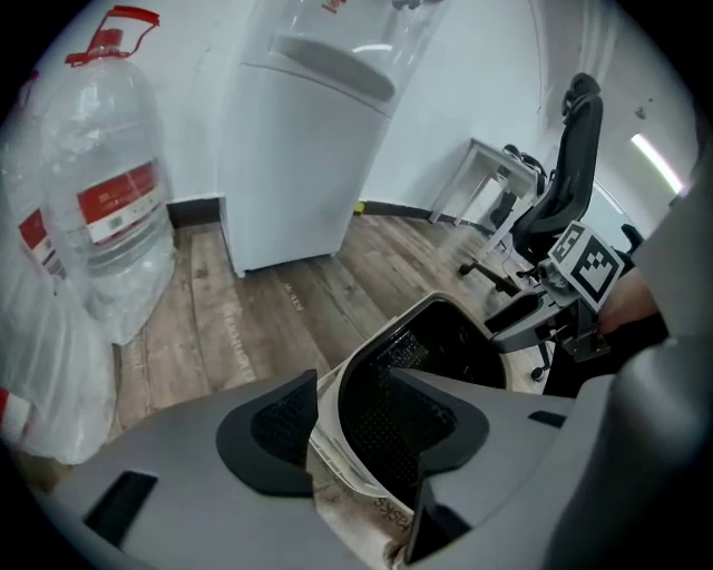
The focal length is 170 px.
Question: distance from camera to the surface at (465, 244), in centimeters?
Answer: Its depth is about 134.2 cm.

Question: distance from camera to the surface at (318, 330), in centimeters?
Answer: Its depth is about 34.2 cm.

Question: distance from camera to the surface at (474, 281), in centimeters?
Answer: Its depth is about 85.3 cm.

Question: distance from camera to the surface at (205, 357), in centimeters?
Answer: Its depth is about 22.1 cm.

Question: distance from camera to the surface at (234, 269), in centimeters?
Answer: Its depth is about 32.6 cm.

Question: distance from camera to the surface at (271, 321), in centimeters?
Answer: Its depth is about 31.6 cm.

